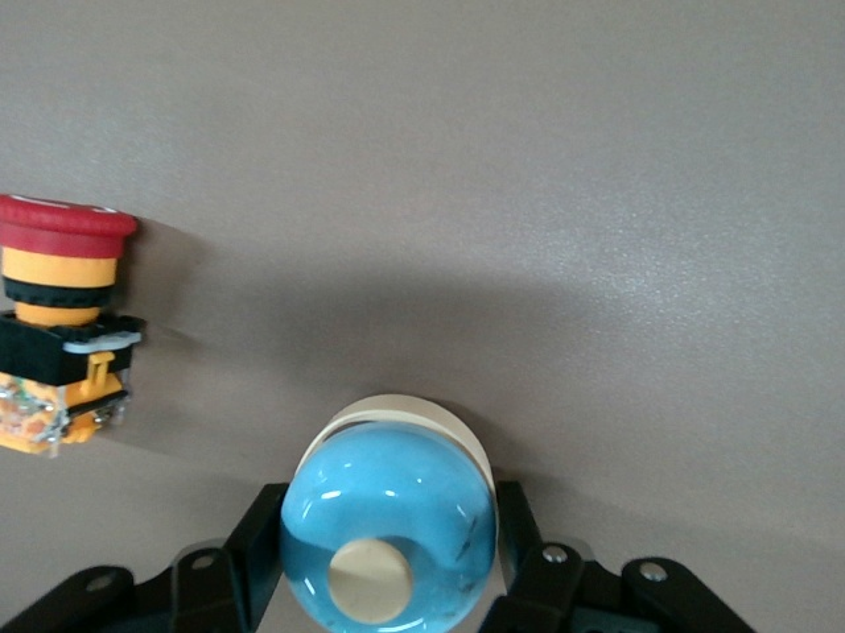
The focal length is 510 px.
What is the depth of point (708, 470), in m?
0.151
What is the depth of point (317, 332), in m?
0.167
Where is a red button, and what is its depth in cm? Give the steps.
Pixel: (48, 227)
Edges: (62, 255), (69, 204)
Size in the image = √((69 − 62)² + (255 − 204)²) = 51 px
Real size ≈ 1.5 cm
Distance = focal length × real size / size in the image = 510 × 1.5 / 51 = 15.0 cm
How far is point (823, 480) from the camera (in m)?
0.146
